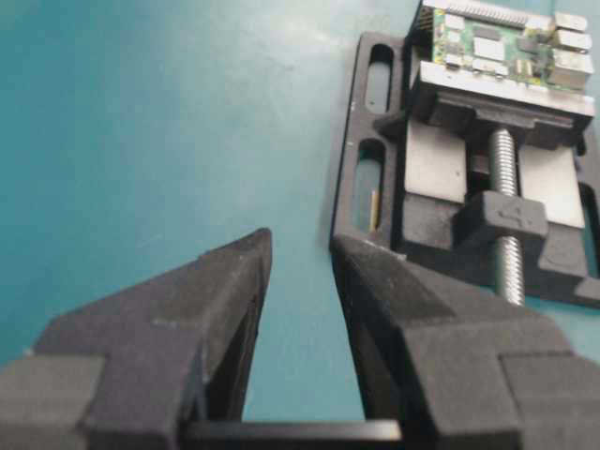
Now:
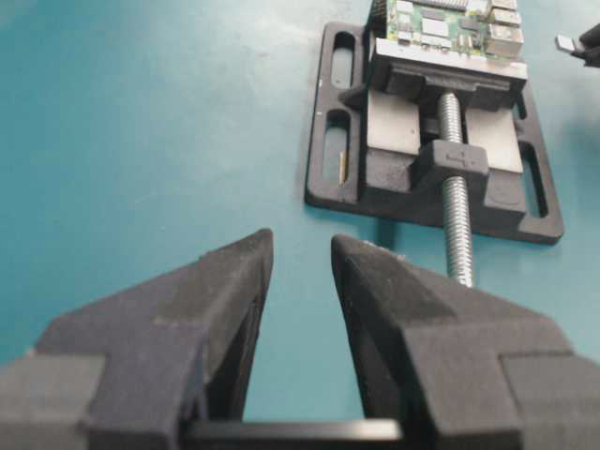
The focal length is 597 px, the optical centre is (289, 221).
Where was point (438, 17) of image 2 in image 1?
[492, 36]
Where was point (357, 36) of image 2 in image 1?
[396, 49]
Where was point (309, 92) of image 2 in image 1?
[340, 116]
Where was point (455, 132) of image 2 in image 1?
[508, 180]
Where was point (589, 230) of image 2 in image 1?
out of view
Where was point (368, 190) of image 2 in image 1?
[405, 245]
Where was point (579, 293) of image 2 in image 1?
out of view
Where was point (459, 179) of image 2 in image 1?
[513, 240]
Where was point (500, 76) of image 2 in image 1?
[562, 112]
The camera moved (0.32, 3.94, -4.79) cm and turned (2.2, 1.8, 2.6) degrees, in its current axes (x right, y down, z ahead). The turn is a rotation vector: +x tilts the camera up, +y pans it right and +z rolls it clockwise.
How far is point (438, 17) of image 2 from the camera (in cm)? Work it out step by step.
Match in image 1: (492, 36)
Lens distortion: small
Without the rotation = (492, 36) rotated by (-2.2, -1.8, -2.6) degrees = (461, 54)
Disparity in y = 54 - 17 = 37 px
Pixels from centre = 54 - 221 = -167 px
Depth = (focal length * move down - pixels from centre * move ahead) / disparity = (597 * 3.94 - (-167) * (-4.79)) / 37 = (2352.18 - 799.93) / 37 = 1552.25 / 37 = 42.0 cm
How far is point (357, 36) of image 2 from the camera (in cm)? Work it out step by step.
Match in image 1: (396, 49)
Lens distortion: small
Without the rotation = (396, 49) rotated by (-2.2, -1.8, -2.6) degrees = (368, 70)
Disparity in y = 70 - 36 = 34 px
Pixels from centre = 70 - 221 = -151 px
Depth = (focal length * move down - pixels from centre * move ahead) / disparity = (597 * 3.94 - (-151) * (-4.79)) / 34 = (2352.18 - 723.29) / 34 = 1628.89 / 34 = 47.9 cm
